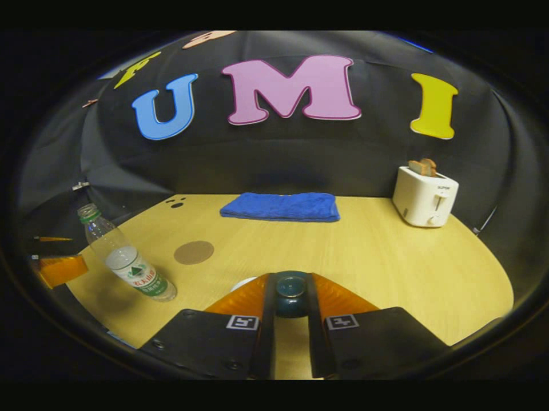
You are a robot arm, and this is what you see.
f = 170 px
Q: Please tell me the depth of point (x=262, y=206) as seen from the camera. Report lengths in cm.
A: It's 55.0 centimeters away.
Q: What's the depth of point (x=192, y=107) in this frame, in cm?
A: Point (x=192, y=107) sits about 43.3 centimeters away.
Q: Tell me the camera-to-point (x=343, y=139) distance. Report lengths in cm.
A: About 45.2 centimeters from the camera.
